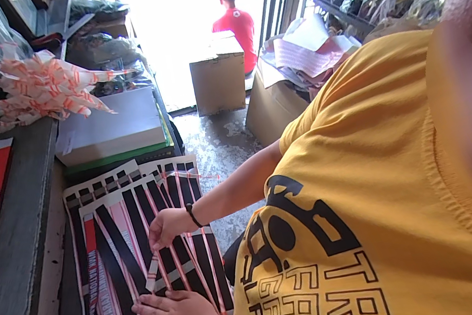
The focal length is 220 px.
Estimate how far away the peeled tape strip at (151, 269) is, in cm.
47.5
